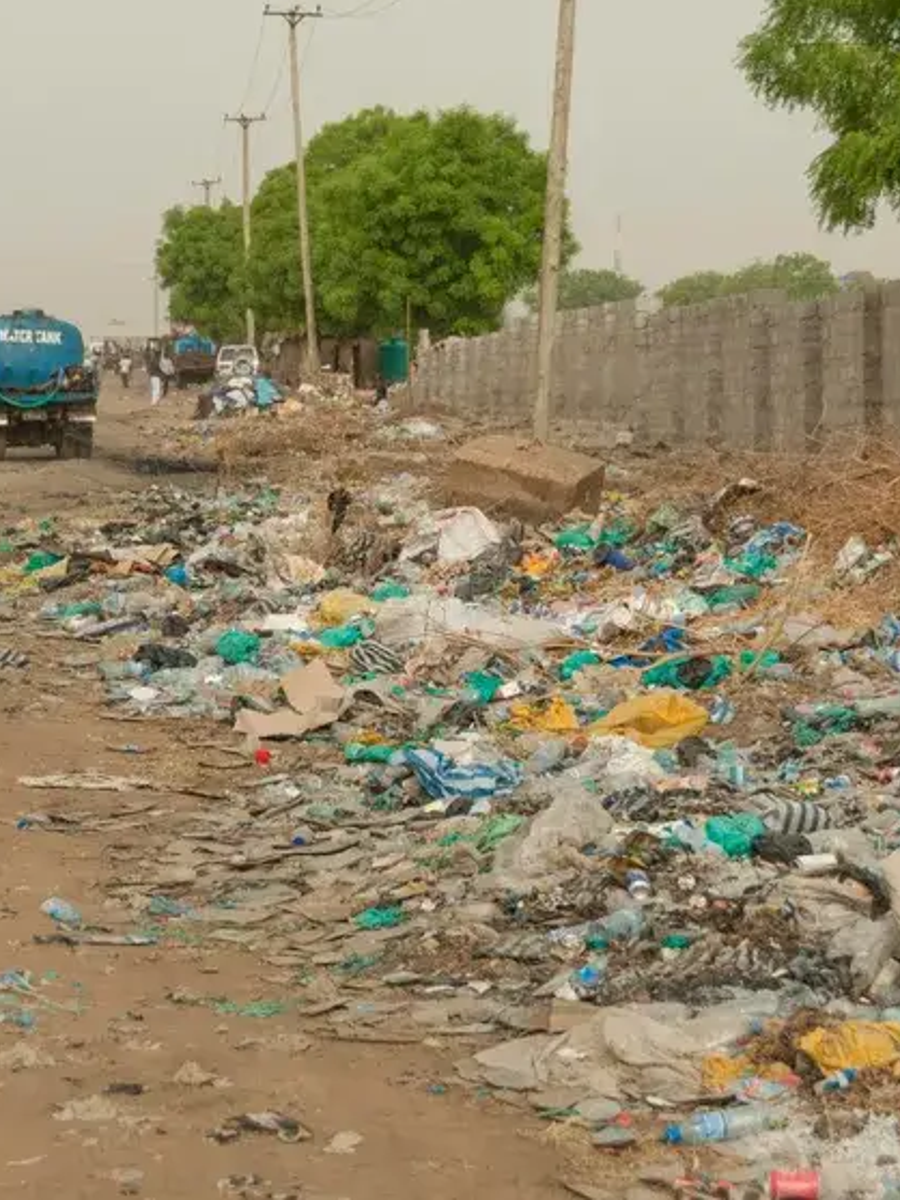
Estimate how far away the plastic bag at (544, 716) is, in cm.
885.9
